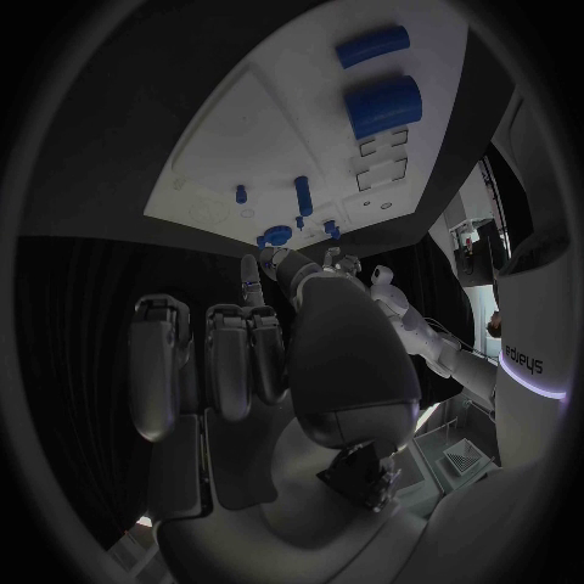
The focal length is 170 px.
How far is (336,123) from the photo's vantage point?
0.121 meters

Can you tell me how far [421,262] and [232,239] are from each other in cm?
152.1

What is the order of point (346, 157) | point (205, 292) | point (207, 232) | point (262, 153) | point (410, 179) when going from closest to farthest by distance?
point (262, 153) < point (346, 157) < point (410, 179) < point (207, 232) < point (205, 292)

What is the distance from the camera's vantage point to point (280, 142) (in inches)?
4.95

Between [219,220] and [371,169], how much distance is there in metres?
0.241

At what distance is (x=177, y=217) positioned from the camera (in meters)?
0.211

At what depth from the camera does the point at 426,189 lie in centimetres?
22.9

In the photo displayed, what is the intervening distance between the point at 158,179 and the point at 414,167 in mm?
339

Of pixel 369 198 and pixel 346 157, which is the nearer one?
pixel 346 157

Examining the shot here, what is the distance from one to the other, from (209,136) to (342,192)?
0.671ft

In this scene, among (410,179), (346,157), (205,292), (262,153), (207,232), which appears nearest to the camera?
(262,153)

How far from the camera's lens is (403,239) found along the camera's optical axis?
531mm

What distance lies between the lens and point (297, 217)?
0.979 ft

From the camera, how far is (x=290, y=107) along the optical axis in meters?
0.103

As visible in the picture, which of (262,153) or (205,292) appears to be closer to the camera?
(262,153)

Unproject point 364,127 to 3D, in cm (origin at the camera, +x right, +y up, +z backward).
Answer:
(6.3, 10.9, -10.1)

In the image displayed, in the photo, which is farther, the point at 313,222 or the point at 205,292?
the point at 205,292

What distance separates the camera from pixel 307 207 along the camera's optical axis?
0.173 meters

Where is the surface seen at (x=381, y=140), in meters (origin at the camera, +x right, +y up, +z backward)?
(0.097, 0.127, -0.127)

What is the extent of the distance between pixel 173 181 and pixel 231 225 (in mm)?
140

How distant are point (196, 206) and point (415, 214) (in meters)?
0.488

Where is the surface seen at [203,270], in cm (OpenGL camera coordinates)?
(-42.3, 8.2, -74.7)

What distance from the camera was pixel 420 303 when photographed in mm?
1080
